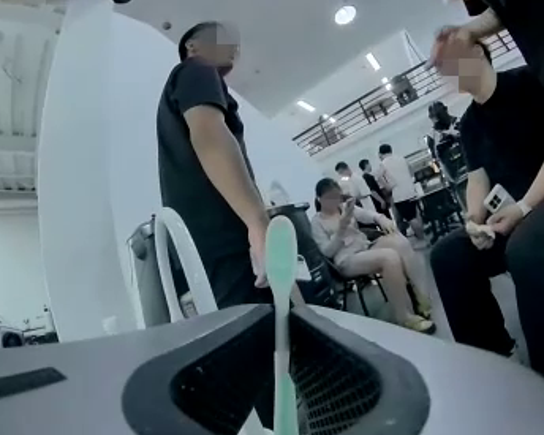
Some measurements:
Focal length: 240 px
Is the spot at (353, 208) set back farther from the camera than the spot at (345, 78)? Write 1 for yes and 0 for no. 0
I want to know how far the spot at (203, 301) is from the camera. 18 centimeters.
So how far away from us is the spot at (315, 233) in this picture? 179 centimeters.
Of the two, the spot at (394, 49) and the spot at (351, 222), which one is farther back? The spot at (394, 49).
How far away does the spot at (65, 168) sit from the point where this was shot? 64 centimeters.
